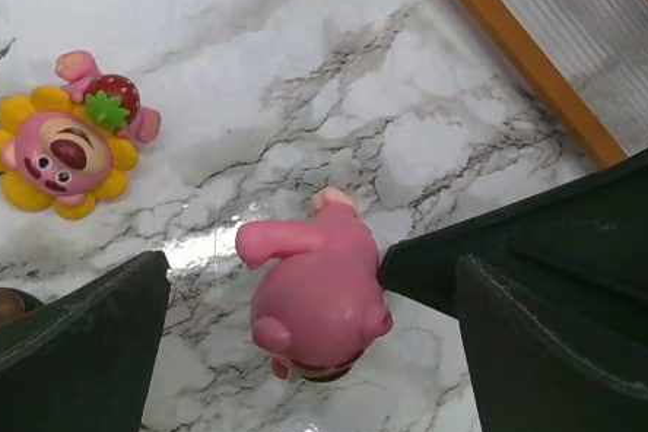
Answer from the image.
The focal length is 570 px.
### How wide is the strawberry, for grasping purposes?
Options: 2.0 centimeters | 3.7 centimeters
2.0 centimeters

